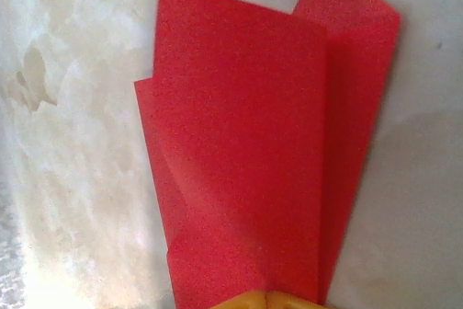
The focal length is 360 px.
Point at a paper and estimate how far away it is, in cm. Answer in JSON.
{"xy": [259, 100], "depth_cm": 7.0}
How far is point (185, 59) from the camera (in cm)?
7.6
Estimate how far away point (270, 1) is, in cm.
7.3
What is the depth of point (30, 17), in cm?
15.2
